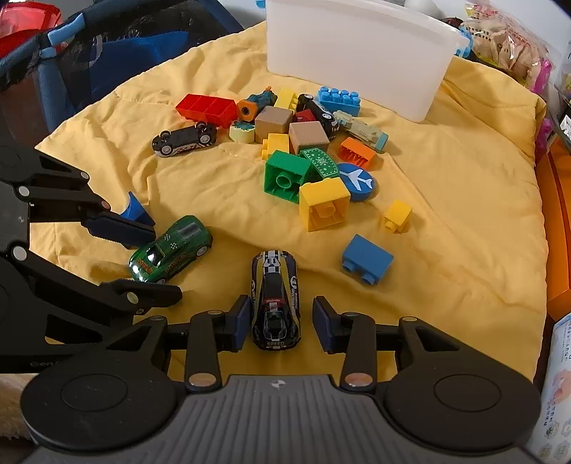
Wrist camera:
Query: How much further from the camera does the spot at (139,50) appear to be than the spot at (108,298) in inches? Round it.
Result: 15
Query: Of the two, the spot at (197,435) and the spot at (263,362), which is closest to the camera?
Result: spot at (197,435)
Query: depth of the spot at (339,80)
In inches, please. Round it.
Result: 12
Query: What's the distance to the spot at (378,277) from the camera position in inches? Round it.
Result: 7
